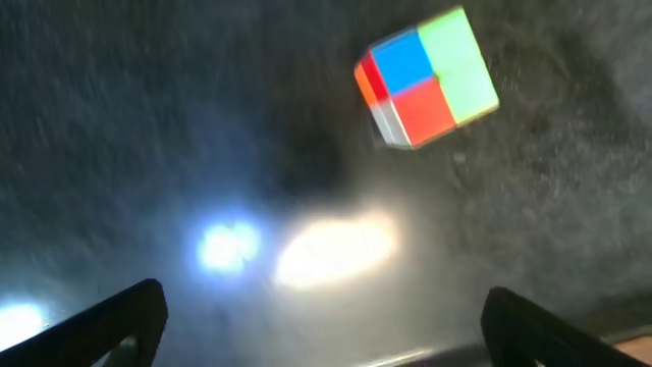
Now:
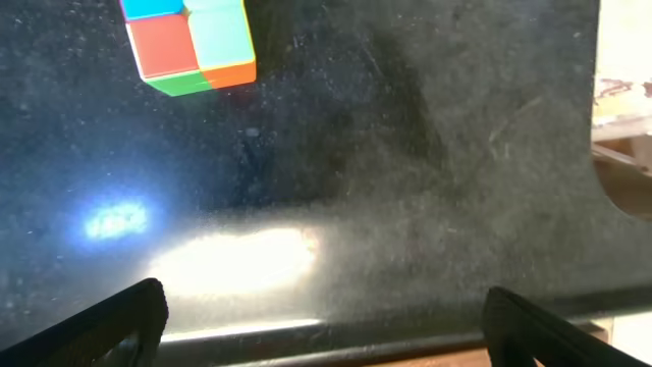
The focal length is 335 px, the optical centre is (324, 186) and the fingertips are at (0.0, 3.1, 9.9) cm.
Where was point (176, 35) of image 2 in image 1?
[432, 98]
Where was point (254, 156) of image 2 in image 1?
[465, 179]
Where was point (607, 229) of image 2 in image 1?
out of view
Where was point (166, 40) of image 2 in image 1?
[424, 104]
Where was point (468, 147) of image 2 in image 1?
out of view
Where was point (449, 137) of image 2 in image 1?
[649, 115]
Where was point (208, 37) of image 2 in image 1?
[459, 92]
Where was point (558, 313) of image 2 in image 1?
out of view
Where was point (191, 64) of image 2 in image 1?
[446, 121]
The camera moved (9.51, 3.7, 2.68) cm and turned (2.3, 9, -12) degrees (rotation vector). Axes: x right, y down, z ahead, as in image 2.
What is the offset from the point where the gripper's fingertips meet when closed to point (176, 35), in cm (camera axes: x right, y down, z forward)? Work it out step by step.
Same point in image 1: (432, 98)
Lens distortion: small
Corrected for the turn = (432, 98) rotated by (-2.3, -9, 12) degrees = (390, 133)
Shift in x = 390 − 176 = 214 px
Pixels from centre = 390 − 324 = 66 px
Depth = (focal length × move right − pixels from centre × move ahead) ÷ shift = (335 × 9.51 − 66 × 2.68) ÷ 214 = (3185.85 − 176.88) ÷ 214 = 3008.97 ÷ 214 = 14.1 cm
Right of the camera = (x − centre x) × depth ÷ focal length = (176 − 324) × 14.1 ÷ 335 = -6.2 cm
Down from the camera = (y − centre y) × depth ÷ focal length = (35 − 186) × 14.1 ÷ 335 = -6.4 cm
From the fingertips = (right, down, depth) − fingertips = (-6.2, -6.4, 14.1) − (0.0, 3.1, 9.9) = (-6.2, -9.5, 4.2) cm
Between the fingers? no
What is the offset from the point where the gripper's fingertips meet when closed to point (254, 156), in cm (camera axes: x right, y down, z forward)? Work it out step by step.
Same point in image 1: (465, 179)
Lens distortion: small
Corrected for the turn = (465, 179) rotated by (-2.3, -9, 12) degrees = (404, 215)
Shift in x = 404 − 254 = 150 px
Pixels from centre = 404 − 324 = 80 px
Depth = (focal length × move right − pixels from centre × move ahead) ÷ shift = (335 × 9.51 − 80 × 2.68) ÷ 150 = (3185.85 − 214.4) ÷ 150 = 2971.45 ÷ 150 = 19.8 cm
Right of the camera = (x − centre x) × depth ÷ focal length = (254 − 324) × 19.8 ÷ 335 = -4.1 cm
Down from the camera = (y − centre y) × depth ÷ focal length = (156 − 186) × 19.8 ÷ 335 = -1.8 cm
From the fingertips = (right, down, depth) − fingertips = (-4.1, -1.8, 19.8) − (0.0, 3.1, 9.9) = (-4.1, -4.9, 9.9) cm
Between the fingers? no
